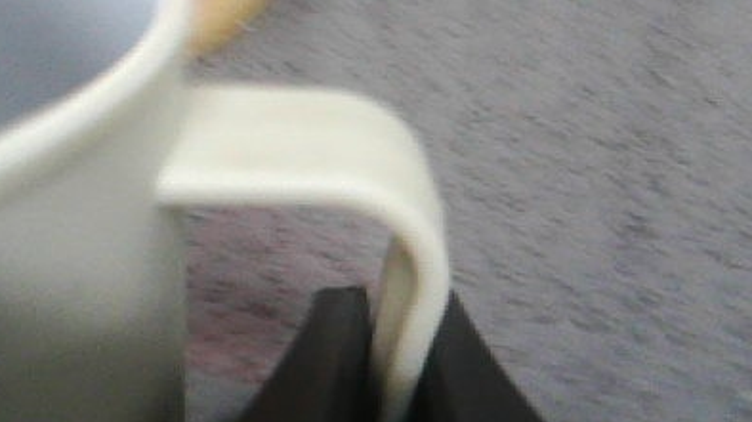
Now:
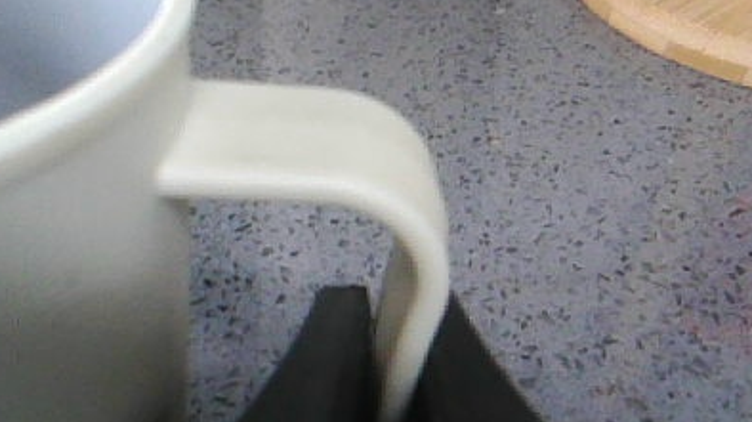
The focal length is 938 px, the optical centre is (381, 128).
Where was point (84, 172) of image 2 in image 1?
moved
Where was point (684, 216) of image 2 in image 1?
out of view
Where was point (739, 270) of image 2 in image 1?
out of view
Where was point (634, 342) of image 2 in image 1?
out of view
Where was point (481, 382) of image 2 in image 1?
on the gripper
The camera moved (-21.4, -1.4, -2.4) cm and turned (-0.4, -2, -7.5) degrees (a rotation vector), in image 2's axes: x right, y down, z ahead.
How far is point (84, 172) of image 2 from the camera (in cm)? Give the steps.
Same point in image 1: it moved, so can't triangulate
Estimated depth ≈ 7.1 cm
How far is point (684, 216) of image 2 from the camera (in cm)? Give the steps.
Same point in image 1: out of view, so can't triangulate
Estimated depth ≈ 22.4 cm
